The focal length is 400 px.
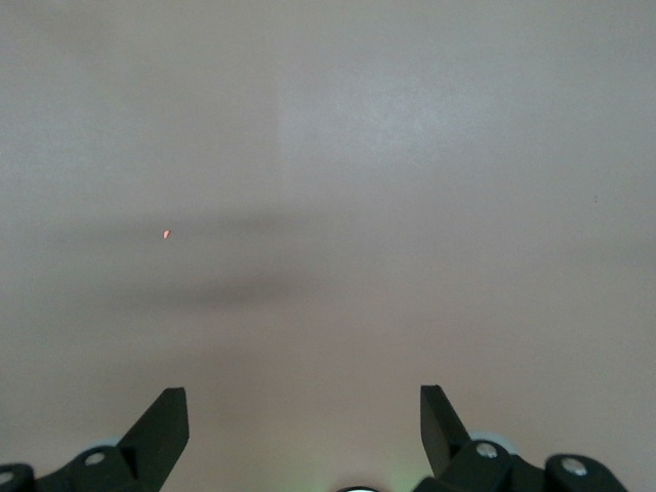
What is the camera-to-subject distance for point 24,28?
54.0 cm

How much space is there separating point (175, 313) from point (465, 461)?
603mm

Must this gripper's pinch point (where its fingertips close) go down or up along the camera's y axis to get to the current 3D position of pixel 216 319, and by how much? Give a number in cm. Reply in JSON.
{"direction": "down", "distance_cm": 5.5}

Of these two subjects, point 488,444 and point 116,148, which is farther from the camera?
point 116,148

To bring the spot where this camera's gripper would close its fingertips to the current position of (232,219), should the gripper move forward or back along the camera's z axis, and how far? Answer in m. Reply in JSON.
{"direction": "forward", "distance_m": 0.436}

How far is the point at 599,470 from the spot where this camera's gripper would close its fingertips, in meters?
0.103

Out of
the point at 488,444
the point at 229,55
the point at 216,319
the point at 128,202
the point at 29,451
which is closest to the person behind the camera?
the point at 488,444

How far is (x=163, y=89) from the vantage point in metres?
0.558

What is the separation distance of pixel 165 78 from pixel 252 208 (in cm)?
21.8

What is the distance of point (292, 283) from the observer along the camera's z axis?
622mm

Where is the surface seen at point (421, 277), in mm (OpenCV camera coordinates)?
(143, 46, 622)

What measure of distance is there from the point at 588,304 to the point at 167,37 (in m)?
0.753

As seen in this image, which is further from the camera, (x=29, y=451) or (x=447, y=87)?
(x=29, y=451)

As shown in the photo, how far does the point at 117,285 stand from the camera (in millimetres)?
620

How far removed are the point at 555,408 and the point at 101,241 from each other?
79.3 centimetres

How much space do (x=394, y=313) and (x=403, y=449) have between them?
0.256 metres

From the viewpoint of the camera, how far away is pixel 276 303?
63.0 cm

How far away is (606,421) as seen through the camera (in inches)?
26.79

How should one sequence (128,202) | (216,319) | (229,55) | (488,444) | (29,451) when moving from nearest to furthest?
(488,444)
(229,55)
(128,202)
(216,319)
(29,451)

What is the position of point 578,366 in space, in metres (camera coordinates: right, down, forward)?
(0.415, 0.199, 0.657)

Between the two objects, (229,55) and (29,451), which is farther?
(29,451)

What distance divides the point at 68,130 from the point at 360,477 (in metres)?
0.735

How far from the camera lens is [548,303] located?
63.3cm

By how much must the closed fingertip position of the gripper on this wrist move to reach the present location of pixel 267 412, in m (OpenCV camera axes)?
(-0.097, 0.221, 0.508)

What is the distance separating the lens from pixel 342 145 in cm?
57.7

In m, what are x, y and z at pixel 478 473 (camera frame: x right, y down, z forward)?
(0.036, 0.055, 0.096)

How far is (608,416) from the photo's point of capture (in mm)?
678
